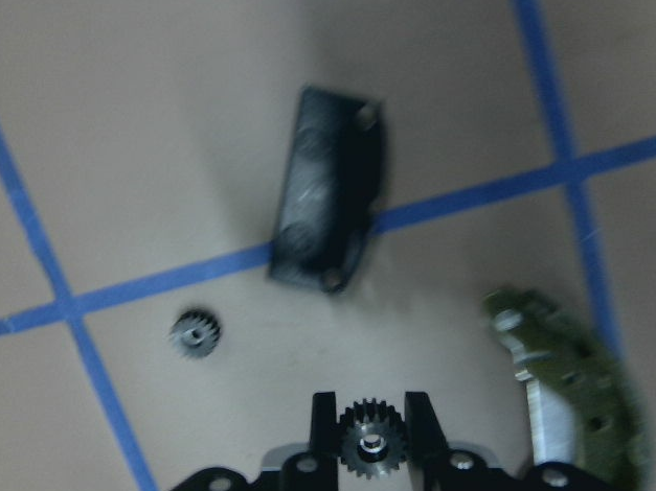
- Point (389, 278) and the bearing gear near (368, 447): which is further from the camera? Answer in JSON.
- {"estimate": "point (389, 278)"}
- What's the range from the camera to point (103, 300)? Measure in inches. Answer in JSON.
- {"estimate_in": 9.1}
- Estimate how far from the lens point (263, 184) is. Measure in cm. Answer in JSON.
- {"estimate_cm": 21.8}
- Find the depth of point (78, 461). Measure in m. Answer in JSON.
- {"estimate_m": 0.248}
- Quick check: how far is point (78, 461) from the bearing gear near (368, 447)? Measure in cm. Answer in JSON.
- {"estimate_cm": 17.7}
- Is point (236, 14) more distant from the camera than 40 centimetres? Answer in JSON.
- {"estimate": false}
